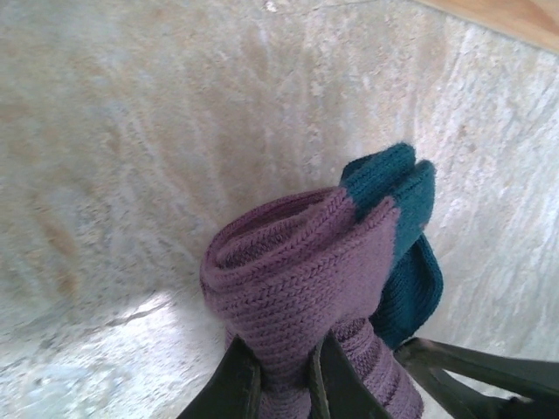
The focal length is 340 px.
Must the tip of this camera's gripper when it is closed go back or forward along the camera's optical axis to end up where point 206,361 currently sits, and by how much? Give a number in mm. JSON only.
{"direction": "forward", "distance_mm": 27}

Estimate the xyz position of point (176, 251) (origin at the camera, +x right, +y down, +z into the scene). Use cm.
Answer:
(-3.2, 1.3, 10.8)

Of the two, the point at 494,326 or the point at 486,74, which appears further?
the point at 494,326

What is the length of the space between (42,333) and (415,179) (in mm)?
108

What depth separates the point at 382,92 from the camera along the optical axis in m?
0.14

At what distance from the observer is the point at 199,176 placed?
106 mm

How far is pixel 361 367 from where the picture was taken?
0.315 feet

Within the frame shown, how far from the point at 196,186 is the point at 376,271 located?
59 mm

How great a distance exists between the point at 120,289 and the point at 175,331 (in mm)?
24

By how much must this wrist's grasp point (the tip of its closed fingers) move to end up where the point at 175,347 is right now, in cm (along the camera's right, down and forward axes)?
(-3.6, 1.3, 2.0)

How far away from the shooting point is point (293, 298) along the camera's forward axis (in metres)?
0.07

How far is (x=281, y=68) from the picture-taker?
0.368 feet

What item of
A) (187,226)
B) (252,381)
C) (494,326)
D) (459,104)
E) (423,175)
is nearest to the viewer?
(252,381)

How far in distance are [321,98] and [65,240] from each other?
0.09 metres

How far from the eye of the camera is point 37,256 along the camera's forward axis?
89 mm

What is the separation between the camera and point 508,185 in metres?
0.20

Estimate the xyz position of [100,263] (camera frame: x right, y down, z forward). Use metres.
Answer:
(-0.051, 0.015, 0.097)

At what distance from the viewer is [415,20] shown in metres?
0.14

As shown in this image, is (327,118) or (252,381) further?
(327,118)

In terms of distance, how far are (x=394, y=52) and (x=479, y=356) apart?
0.12 metres

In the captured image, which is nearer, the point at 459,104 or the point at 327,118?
the point at 327,118

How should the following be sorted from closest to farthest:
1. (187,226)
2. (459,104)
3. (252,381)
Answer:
(252,381), (187,226), (459,104)

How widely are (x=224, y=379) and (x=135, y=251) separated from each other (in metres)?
0.06

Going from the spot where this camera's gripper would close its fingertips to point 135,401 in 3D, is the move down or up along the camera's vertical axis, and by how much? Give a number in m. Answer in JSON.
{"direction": "down", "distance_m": 0.030}

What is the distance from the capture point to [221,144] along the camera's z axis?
0.11m

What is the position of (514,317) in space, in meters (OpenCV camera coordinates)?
(0.175, 0.079, 0.250)

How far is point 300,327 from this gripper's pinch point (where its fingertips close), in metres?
0.03
